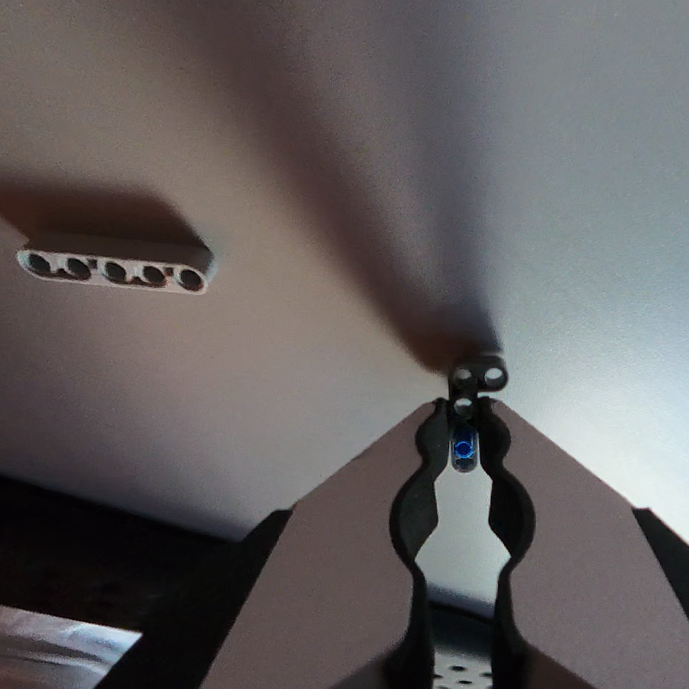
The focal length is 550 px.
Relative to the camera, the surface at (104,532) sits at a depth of 9 in.
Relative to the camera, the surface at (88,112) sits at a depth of 5 in.
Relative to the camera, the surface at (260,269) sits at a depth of 6 in.
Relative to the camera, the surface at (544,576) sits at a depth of 3 in.
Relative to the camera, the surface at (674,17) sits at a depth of 4 in.
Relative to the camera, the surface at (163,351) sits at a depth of 6 in.
